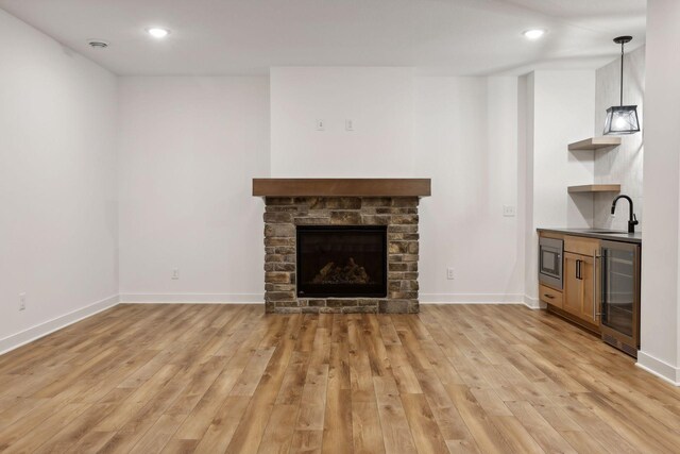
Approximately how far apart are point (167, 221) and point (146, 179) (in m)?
0.54

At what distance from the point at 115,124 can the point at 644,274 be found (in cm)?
523

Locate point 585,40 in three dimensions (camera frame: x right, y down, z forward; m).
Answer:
(2.16, -1.63, 4.16)

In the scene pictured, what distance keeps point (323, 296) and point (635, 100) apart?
3515 mm

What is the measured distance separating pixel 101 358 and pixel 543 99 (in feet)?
15.8

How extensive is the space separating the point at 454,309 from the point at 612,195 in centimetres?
193

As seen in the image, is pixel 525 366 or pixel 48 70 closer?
pixel 525 366

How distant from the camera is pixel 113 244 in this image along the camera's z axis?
523cm

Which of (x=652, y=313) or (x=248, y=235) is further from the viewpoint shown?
(x=248, y=235)

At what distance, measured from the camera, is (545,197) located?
509 cm

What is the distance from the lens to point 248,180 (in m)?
5.32

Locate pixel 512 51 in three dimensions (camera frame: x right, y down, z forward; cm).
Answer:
(163, -166, 447)

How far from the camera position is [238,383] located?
2854 mm

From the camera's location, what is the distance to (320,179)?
4.76m

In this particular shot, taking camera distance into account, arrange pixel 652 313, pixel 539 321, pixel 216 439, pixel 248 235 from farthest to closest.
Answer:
pixel 248 235
pixel 539 321
pixel 652 313
pixel 216 439

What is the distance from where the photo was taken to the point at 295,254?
499 centimetres

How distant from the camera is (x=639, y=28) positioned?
152 inches

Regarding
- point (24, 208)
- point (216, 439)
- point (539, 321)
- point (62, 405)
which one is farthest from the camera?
point (539, 321)

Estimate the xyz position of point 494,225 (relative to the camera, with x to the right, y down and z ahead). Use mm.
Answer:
(1746, -12, 5352)

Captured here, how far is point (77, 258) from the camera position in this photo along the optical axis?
4.53 meters

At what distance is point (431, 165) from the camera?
5.34 meters

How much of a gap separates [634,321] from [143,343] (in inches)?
143
